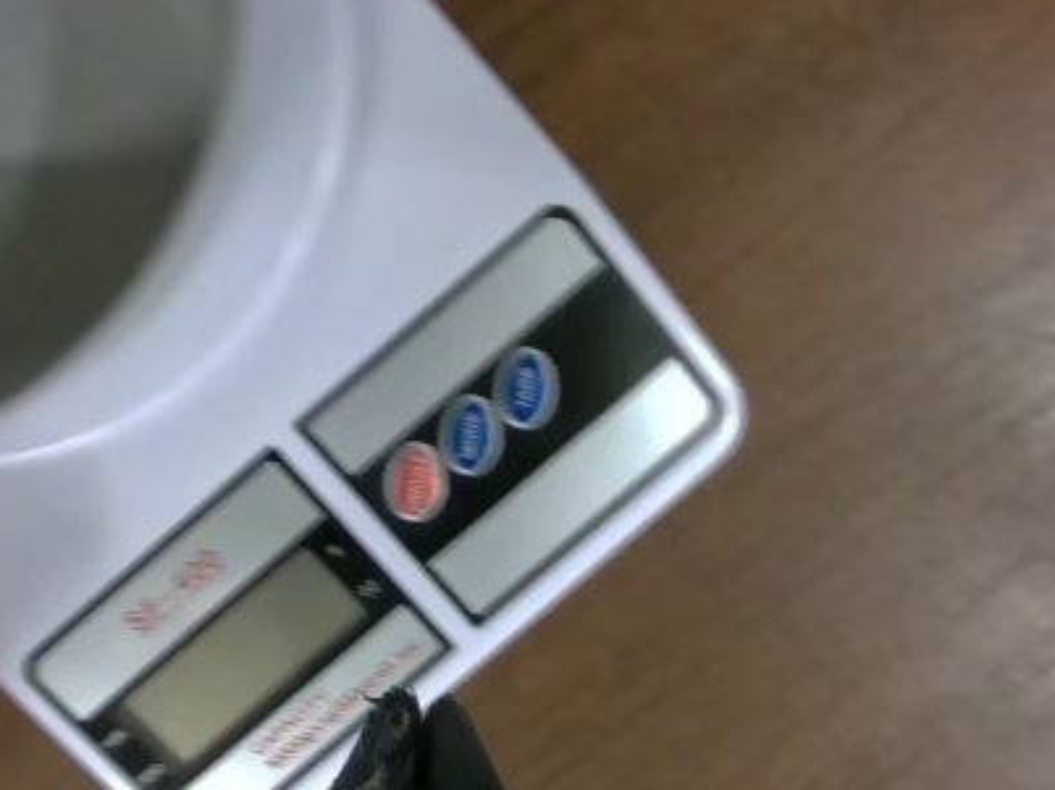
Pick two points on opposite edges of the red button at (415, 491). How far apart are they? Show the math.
Actual size: about 1.5 cm
Edge pixels: (415, 444), (415, 520)
Apparent size = 520 - 444 = 76 px
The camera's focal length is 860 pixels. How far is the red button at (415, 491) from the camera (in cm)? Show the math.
Depth = focal length * actual size / apparent size = 860 * 1.5 / 76 = 17.0 cm
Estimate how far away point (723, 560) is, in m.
0.191
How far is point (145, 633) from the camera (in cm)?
17.1
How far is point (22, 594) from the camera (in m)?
0.168
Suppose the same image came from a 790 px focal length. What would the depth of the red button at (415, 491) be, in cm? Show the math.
Depth = focal length * actual size / apparent size = 790 * 1.5 / 76 = 15.6 cm
